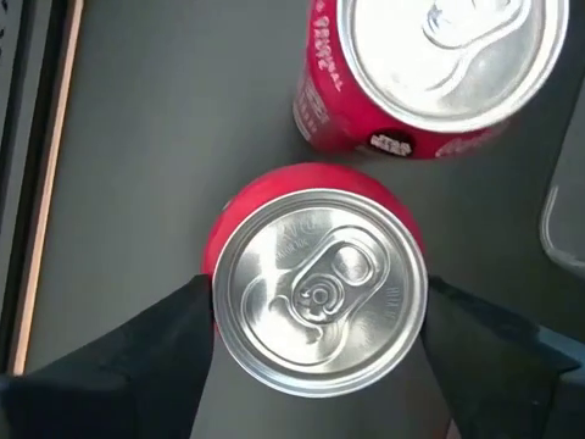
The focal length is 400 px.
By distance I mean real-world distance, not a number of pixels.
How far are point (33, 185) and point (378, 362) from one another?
195mm

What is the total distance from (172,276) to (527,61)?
0.187m

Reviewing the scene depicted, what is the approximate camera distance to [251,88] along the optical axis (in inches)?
8.08

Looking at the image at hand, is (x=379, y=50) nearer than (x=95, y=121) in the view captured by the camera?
Yes

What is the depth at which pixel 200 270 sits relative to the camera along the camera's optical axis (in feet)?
0.710

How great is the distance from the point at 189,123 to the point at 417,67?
0.147 meters

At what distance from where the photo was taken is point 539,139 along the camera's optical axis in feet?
0.700

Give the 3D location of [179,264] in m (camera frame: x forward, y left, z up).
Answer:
(0.216, 0.062, -0.024)

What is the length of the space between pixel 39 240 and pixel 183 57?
0.406ft

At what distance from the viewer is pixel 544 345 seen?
0.219 feet

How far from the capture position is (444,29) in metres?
0.082

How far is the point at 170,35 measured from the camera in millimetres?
200

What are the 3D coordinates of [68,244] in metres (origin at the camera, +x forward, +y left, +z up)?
(0.211, 0.121, -0.014)

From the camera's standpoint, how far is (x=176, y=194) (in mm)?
211

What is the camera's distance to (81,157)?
206 mm

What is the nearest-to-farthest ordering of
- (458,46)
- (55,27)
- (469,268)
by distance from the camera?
(458,46), (55,27), (469,268)

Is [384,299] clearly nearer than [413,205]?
Yes
